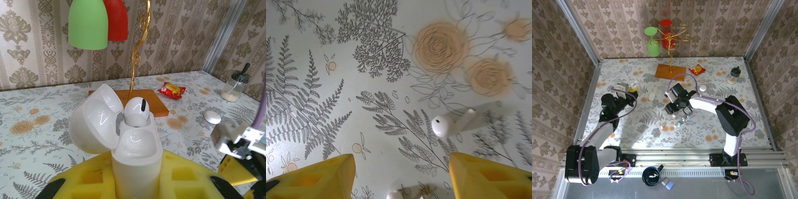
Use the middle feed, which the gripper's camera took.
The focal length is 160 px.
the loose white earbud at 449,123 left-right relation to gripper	Right
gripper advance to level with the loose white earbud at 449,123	2.4 centimetres
